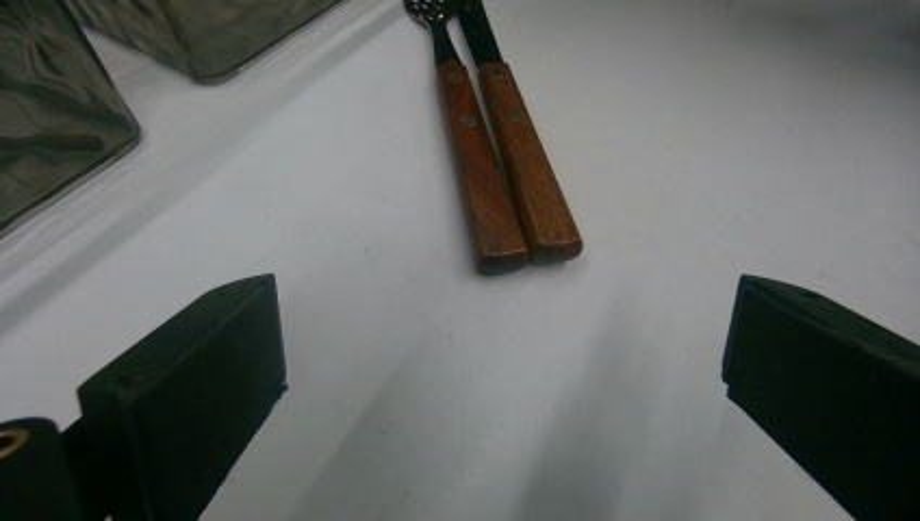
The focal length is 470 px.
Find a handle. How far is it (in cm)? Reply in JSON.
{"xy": [495, 237], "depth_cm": 14.2}
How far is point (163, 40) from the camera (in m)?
0.183
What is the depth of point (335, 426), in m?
0.120
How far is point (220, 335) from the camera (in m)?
0.069
